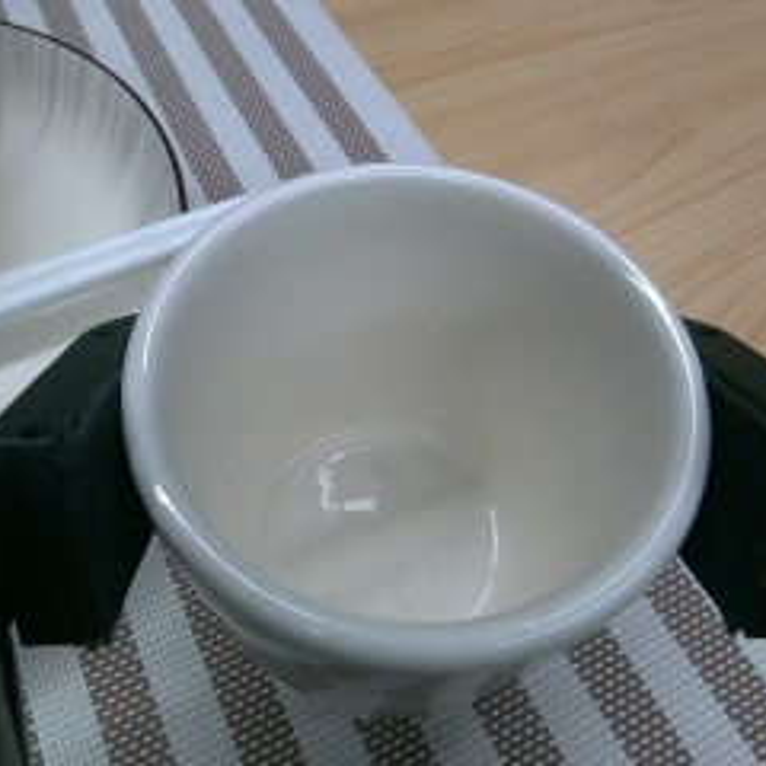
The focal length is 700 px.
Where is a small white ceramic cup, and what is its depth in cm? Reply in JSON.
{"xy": [416, 390], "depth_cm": 12.8}
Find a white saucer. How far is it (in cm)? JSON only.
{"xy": [87, 183], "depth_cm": 19.4}
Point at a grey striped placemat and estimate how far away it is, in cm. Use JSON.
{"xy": [276, 106], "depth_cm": 22.9}
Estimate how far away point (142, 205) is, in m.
0.180
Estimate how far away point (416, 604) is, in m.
0.122
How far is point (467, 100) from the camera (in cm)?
23.2
